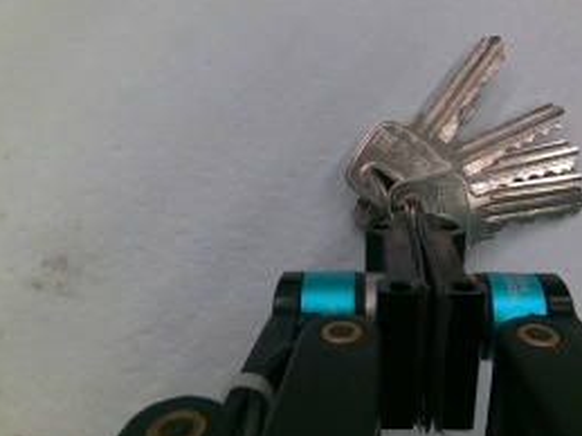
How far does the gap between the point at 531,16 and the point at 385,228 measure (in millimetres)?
78

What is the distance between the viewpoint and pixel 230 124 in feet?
0.422

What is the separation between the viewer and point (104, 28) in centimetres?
13.7

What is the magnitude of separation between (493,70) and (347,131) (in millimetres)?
40

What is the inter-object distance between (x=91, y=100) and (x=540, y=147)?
11.5 cm

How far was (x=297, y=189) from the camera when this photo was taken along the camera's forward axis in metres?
0.124

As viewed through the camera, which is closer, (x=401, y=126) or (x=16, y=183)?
(x=401, y=126)

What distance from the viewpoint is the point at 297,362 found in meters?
0.066

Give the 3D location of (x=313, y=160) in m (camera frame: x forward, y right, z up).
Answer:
(0.125, 0.006, 0.015)

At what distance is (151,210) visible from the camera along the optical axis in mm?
128

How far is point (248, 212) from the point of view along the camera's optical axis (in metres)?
0.125

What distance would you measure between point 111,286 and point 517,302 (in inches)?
3.76

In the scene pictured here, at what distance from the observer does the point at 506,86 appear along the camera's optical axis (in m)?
0.121

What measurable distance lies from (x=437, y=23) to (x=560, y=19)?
1.31 inches

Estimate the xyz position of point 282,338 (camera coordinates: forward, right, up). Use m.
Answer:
(0.080, -0.001, -0.020)

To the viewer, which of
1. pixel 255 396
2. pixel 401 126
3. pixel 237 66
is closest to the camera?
pixel 255 396

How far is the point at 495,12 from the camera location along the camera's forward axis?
0.408 ft

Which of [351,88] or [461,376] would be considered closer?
[461,376]

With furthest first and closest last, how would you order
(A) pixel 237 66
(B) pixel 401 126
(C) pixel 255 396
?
(A) pixel 237 66 → (B) pixel 401 126 → (C) pixel 255 396

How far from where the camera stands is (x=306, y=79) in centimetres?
12.8

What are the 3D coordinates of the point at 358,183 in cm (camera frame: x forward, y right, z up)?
(9.9, 1.4, 0.7)

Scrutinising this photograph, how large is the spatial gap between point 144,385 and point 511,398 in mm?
88

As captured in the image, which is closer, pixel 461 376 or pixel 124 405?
pixel 461 376
